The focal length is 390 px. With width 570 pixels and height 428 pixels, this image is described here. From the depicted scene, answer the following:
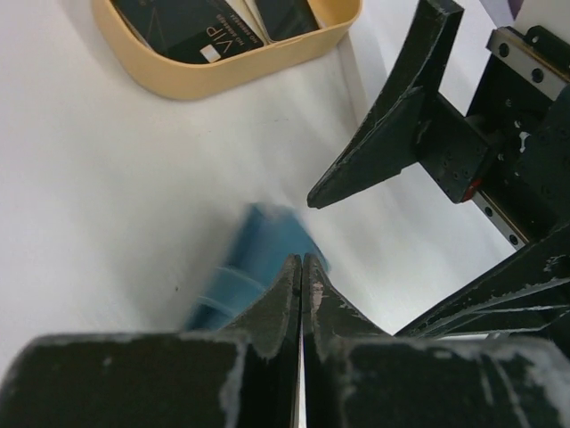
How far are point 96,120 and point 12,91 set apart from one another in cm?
4.3

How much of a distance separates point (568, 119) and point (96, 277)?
0.230m

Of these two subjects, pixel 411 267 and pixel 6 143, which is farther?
pixel 411 267

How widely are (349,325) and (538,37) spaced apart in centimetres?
14.9

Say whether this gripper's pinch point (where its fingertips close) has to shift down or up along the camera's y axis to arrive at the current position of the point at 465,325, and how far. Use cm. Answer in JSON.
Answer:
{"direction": "down", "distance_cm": 3.1}

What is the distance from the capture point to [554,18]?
14.4cm

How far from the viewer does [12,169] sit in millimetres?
210

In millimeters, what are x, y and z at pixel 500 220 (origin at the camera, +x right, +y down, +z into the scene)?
(116, 4, 199)

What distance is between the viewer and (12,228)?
20.3 cm

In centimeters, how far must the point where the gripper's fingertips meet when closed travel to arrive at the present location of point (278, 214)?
11.6

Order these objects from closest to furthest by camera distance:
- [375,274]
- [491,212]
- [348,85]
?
1. [491,212]
2. [375,274]
3. [348,85]

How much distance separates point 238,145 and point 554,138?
0.608 feet

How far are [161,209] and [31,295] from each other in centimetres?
7.7

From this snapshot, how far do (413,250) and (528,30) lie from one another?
7.16 inches

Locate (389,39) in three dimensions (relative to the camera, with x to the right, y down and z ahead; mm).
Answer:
(100, -165, 359)

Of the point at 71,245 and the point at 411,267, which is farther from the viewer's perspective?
the point at 411,267

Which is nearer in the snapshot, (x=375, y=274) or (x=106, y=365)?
(x=106, y=365)

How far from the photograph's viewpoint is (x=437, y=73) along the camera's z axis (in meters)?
0.184

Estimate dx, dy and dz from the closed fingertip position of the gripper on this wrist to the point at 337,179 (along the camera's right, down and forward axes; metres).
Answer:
(0.022, -0.038, 0.066)

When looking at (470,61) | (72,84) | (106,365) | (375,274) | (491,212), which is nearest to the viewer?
(106,365)

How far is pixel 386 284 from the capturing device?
11.11 inches

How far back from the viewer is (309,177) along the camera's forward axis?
282mm

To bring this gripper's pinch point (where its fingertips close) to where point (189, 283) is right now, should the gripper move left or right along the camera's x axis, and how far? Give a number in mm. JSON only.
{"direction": "left", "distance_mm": 63}

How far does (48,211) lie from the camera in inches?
8.31

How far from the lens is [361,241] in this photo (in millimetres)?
285

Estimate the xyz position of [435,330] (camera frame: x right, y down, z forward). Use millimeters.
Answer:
(66, 51, 164)

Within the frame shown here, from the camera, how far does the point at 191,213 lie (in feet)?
0.790
